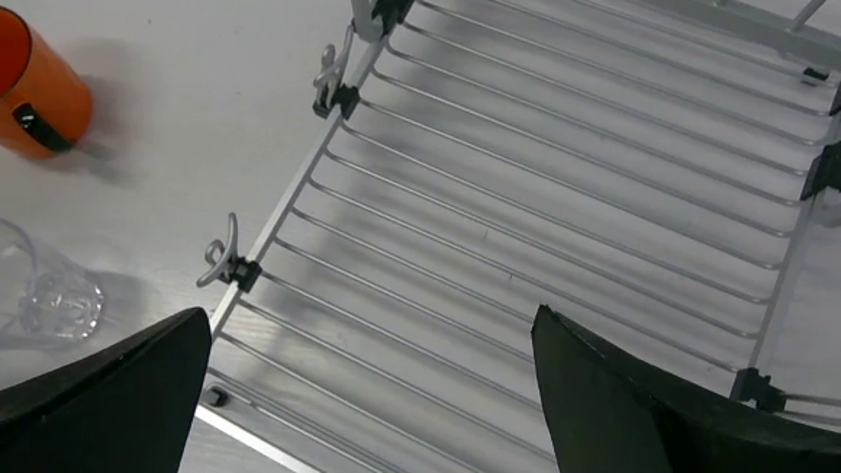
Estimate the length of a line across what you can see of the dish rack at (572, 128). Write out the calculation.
True size ~ 30.0 cm
Edge pixels: (323, 131), (786, 304)
Apparent size = sqrt((786 - 323)**2 + (304 - 131)**2) = 494 px
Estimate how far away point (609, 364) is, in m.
0.103
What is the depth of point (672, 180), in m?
0.421
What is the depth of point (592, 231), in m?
0.415
